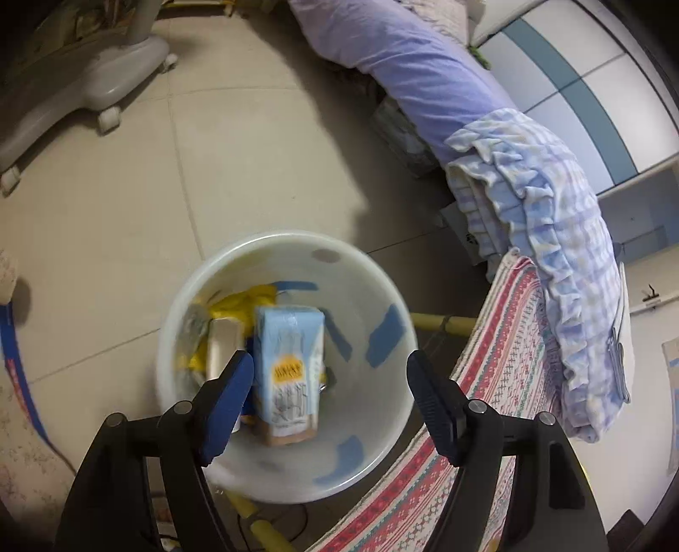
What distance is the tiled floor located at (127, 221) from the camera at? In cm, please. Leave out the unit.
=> 40
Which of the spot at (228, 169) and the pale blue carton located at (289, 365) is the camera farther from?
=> spot at (228, 169)
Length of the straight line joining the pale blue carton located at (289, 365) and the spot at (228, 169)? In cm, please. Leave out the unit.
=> 48
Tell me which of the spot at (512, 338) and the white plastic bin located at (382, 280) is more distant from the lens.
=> spot at (512, 338)
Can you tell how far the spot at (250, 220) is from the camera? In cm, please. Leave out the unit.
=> 52
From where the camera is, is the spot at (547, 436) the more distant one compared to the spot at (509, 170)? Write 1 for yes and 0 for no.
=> 0
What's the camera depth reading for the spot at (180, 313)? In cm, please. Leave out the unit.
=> 14
